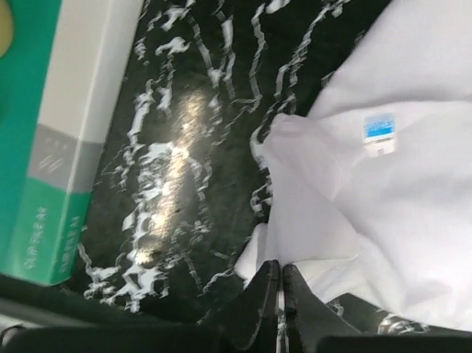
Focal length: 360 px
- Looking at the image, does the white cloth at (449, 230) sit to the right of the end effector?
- yep
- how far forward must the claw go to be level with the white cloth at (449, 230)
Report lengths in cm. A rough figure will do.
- 12 centimeters
